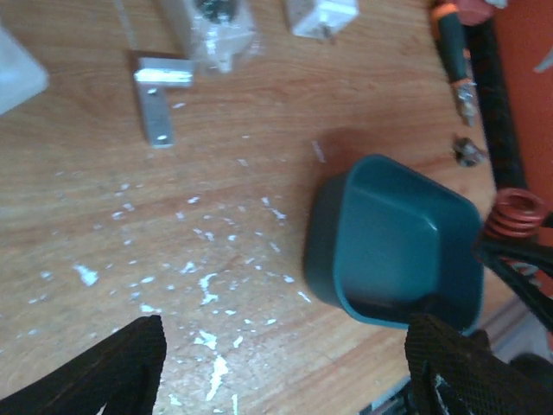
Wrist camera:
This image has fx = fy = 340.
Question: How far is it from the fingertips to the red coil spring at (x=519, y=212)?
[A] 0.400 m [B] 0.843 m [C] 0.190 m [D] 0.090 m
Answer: C

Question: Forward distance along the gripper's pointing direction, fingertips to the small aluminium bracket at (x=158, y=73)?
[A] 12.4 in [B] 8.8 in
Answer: B

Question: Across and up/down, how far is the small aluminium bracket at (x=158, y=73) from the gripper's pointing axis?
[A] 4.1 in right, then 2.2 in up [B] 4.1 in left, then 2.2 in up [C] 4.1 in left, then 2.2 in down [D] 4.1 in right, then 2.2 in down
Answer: B

